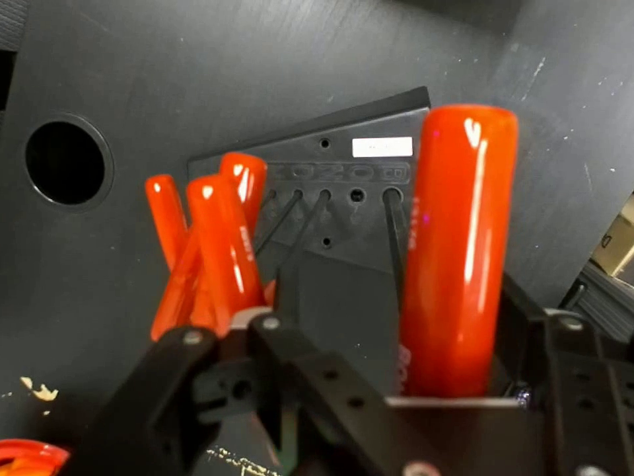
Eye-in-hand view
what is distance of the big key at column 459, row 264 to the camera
121 millimetres
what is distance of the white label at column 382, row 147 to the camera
348 millimetres
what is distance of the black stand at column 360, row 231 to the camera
369 millimetres
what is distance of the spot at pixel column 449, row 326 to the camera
125 millimetres
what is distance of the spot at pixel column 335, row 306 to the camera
424 millimetres
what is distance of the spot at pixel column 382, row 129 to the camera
344 millimetres
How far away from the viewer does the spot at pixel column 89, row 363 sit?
467 millimetres
